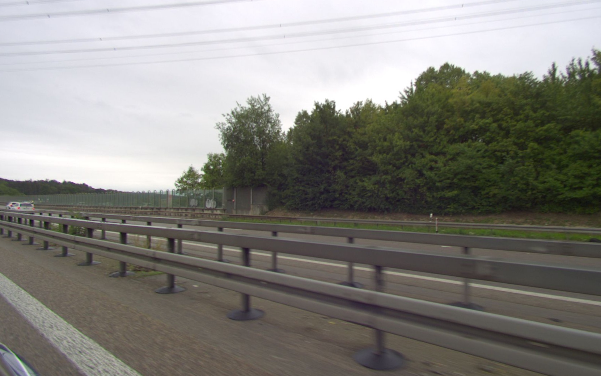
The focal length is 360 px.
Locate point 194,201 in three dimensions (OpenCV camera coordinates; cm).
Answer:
(-1353, 171, 4662)

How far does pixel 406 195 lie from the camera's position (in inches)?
1199

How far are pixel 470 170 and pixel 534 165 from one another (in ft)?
16.0

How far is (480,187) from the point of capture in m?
27.2

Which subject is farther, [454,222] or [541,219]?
[454,222]

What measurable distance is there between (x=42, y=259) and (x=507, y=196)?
27.2m

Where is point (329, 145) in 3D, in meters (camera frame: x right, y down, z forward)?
(2.86, -4.11, 35.50)

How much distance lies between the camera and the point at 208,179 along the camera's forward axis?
49225mm

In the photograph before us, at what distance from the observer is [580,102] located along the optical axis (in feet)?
78.9

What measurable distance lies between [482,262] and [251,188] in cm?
3416

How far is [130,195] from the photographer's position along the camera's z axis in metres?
60.3

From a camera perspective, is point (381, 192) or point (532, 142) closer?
point (532, 142)

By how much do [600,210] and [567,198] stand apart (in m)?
2.12

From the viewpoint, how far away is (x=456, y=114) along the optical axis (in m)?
30.6

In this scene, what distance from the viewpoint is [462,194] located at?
28.1 meters

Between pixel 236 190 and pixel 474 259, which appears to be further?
pixel 236 190

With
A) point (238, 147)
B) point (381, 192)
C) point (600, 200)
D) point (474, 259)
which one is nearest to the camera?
point (474, 259)

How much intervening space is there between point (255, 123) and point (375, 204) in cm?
1920

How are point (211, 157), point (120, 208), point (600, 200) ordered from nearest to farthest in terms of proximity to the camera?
point (600, 200), point (211, 157), point (120, 208)

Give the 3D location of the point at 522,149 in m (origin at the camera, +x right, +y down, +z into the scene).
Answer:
(17.62, -2.99, 28.09)

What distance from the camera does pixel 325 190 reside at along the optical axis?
1385 inches

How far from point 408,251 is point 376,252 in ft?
3.75

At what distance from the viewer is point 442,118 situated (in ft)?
105
